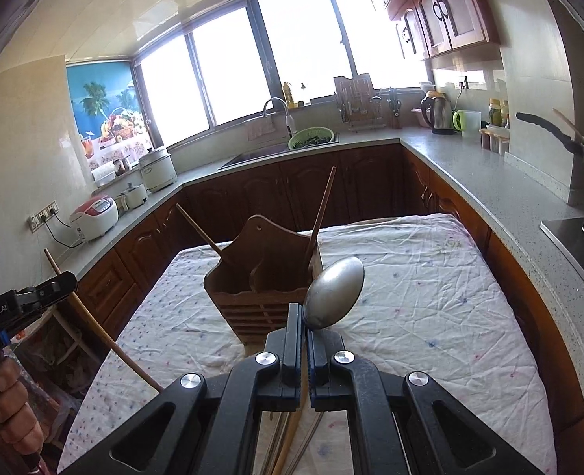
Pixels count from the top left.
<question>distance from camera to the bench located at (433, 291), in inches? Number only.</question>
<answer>13.5</answer>
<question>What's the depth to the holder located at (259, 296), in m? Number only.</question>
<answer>0.290</answer>
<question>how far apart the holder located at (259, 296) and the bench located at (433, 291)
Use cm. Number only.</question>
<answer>27.8</answer>
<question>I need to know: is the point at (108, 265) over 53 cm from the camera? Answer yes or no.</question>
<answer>yes</answer>
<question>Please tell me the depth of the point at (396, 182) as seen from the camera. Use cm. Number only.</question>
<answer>129.1</answer>
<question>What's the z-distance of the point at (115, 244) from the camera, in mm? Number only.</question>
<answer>990</answer>
